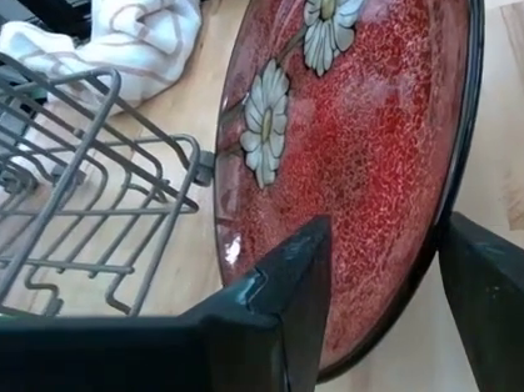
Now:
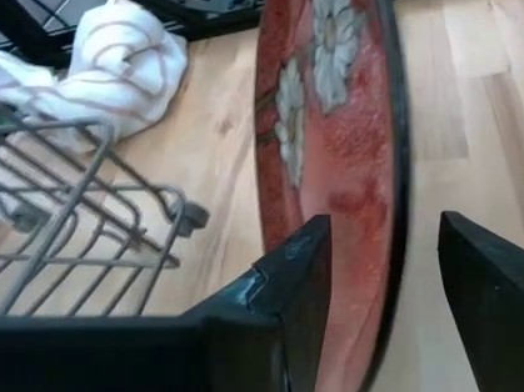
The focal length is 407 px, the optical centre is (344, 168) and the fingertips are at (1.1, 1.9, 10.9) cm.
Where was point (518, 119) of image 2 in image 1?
out of view
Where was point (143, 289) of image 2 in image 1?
[168, 233]
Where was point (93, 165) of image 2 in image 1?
[102, 113]
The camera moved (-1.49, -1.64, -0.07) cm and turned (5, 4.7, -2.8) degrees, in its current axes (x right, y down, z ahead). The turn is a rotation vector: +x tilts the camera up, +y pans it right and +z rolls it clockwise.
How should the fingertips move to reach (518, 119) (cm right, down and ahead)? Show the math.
In image 1: out of view, so can't triangulate
Estimated depth: about 31.1 cm
Right of the camera = (x - centre x) * depth / focal length = (518 - 344) * 31.1 / 407 = 13.3 cm
Down from the camera = (y - centre y) * depth / focal length = (119 - 168) * 31.1 / 407 = -3.7 cm
Offset = (right, down, depth) - fingertips = (13.3, -3.7, 31.1) - (1.1, 1.9, 10.9) = (12.2, -5.6, 20.2) cm
If I closed now, would that point be between the fingertips? no
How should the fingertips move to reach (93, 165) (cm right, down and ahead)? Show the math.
In image 1: (102, 113)
Lens distortion: small
Corrected for the turn = (102, 113) rotated by (-5, -4.7, 2.8) degrees = (59, 134)
Parallax in x = 59 - 93 = -34 px
Pixels from centre = 59 - 344 = -285 px
Depth = (focal length * move right - pixels from centre * move ahead) / parallax = (407 * (-1.49) - (-285) * (-0.07)) / (-34) = (-606.43 - 19.95) / (-34) = -626.38 / (-34) = 18.4 cm
Right of the camera: about -11.5 cm
Down from the camera: about -0.1 cm
Offset = (right, down, depth) - fingertips = (-11.5, -0.1, 18.4) - (1.1, 1.9, 10.9) = (-12.6, -2.0, 7.5) cm
If I closed now, would that point be between the fingertips? no
